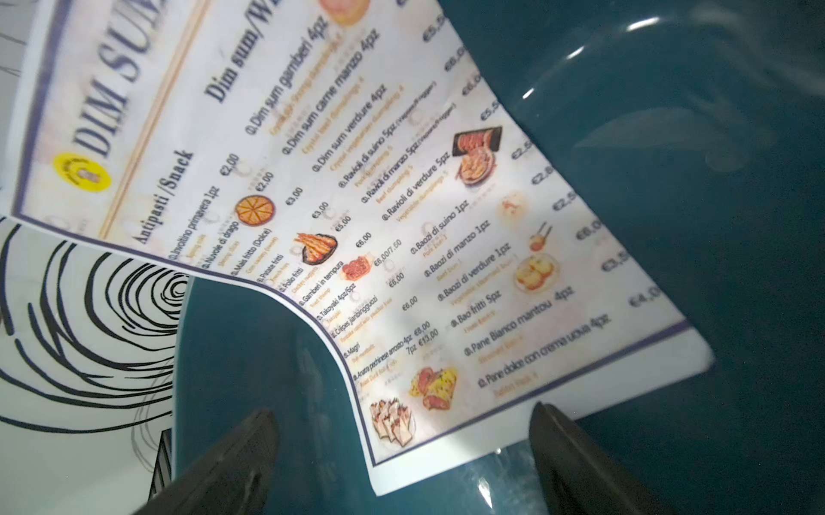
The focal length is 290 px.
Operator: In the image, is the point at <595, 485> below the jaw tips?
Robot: yes
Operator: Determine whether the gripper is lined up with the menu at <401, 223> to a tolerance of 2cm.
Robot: no
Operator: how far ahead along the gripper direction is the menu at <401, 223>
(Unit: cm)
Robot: 6.0cm
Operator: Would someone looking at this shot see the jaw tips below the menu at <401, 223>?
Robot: yes
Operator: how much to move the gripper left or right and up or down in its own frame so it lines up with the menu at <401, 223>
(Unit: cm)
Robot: 0.3cm left, 4.2cm up
